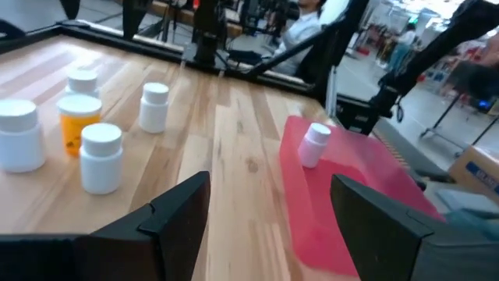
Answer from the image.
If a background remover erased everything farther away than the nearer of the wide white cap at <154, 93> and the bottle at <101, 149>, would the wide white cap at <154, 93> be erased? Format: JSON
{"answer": "yes"}
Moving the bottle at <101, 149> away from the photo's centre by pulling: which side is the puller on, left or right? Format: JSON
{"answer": "left"}
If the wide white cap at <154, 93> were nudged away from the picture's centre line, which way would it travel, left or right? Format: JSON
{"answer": "left"}
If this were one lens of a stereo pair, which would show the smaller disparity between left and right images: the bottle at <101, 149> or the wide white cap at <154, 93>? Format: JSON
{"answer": "the wide white cap"}
